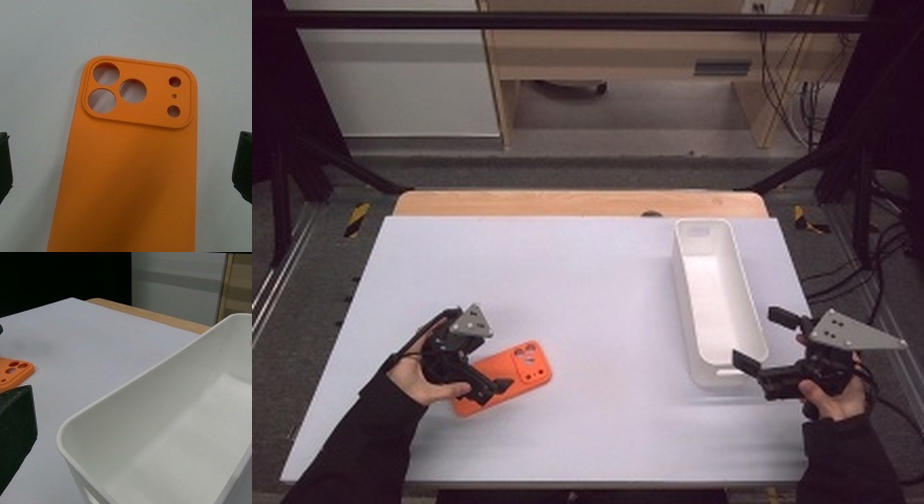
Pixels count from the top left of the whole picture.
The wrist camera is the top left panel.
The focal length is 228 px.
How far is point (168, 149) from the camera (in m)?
0.130
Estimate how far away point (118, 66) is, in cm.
14.7
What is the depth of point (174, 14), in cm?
17.5
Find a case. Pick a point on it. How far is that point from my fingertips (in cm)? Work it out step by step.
Where the fingertips would meet: pixel (118, 139), depth ≈ 11.2 cm
Case: pixel (132, 157), depth ≈ 12.9 cm
Forward = object depth - fingertip depth = 12.9 - 11.2 = 1.7 cm
Right of the fingertips ≈ 1.0 cm
Down from the fingertips ≈ 1.2 cm
Straight-line distance = √(forward² + right² + down²) = √(1.7² + 1.0² + 1.2²) = 2.3 cm
